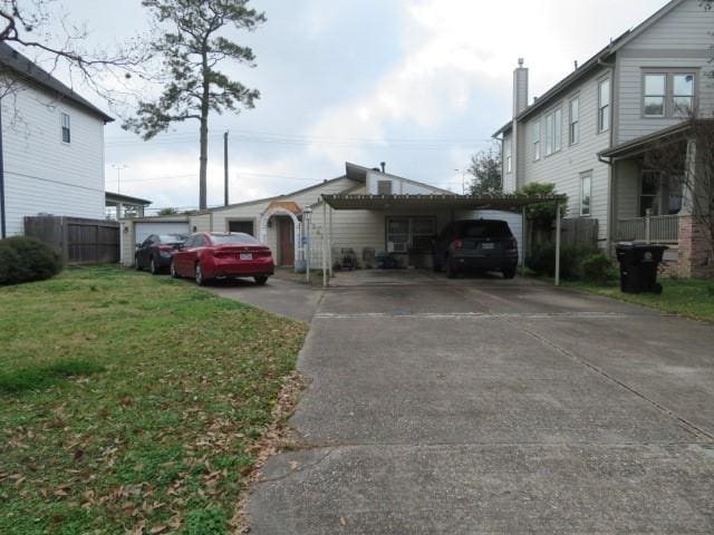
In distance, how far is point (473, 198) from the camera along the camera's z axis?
14953 millimetres

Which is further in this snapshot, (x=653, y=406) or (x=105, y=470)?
(x=653, y=406)

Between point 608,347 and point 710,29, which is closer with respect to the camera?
point 608,347

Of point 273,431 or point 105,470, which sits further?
point 273,431

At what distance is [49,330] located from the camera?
7.23 metres

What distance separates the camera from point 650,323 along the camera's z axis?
26.8ft

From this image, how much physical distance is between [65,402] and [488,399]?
3494 mm

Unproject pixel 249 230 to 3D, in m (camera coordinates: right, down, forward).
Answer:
(-4.29, -1.49, 21.31)

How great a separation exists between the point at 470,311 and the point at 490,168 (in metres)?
38.9

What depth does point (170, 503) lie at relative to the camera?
2826 mm

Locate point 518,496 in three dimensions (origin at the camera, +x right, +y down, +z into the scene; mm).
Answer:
(874, 1244, 2902)

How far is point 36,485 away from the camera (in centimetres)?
303

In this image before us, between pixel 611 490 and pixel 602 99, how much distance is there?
17281 mm

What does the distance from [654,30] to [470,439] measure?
17.6m

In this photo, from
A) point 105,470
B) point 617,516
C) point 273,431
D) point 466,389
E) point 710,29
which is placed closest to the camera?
point 617,516

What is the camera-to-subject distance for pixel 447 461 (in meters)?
3.32

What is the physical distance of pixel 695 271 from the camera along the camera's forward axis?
13.1 meters

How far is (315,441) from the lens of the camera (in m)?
3.66

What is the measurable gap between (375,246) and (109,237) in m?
11.7

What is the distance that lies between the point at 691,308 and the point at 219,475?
9.22 meters

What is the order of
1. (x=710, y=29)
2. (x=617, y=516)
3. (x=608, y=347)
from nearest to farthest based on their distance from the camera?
(x=617, y=516), (x=608, y=347), (x=710, y=29)

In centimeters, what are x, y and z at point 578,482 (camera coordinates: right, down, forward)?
(127, 123, 306)

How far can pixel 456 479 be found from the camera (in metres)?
3.09
